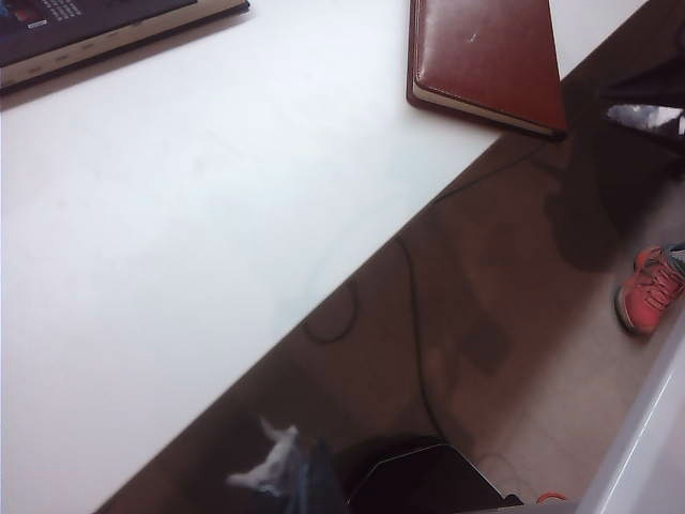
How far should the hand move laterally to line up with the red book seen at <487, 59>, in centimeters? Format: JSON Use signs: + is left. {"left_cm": -12.6}
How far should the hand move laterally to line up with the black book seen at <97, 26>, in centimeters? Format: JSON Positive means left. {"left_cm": 16.5}
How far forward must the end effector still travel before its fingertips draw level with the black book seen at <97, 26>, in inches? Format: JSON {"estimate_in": 11.7}
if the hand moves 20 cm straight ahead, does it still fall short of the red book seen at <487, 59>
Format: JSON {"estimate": true}
